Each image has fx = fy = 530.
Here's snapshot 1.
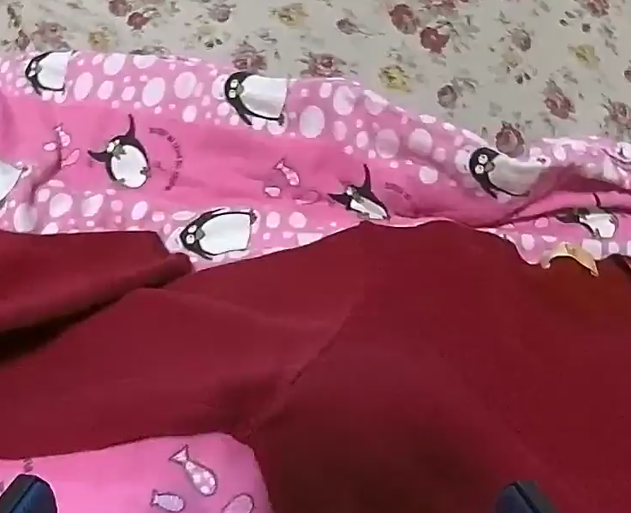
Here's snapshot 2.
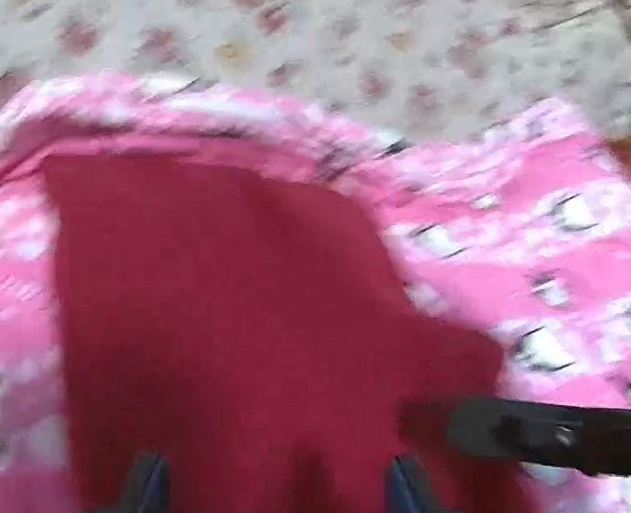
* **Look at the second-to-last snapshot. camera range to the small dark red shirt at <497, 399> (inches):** 8.6
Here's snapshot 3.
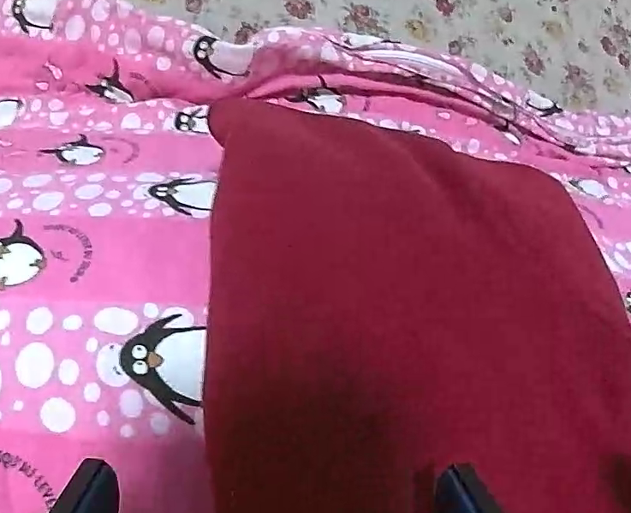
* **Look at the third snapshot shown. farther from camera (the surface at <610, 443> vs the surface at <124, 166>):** surface at <124, 166>
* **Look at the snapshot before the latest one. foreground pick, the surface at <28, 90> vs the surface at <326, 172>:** surface at <28, 90>
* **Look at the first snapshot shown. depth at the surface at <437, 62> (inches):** 15.9
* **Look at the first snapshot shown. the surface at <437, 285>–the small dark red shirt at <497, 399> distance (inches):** 3.7
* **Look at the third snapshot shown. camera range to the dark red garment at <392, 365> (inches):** 5.9
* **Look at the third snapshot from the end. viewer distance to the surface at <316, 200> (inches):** 16.1
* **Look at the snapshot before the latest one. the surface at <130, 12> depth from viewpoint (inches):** 13.4
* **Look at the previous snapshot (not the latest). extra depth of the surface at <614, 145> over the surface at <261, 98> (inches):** 13.2
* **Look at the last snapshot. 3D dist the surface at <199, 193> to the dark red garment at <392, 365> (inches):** 7.9
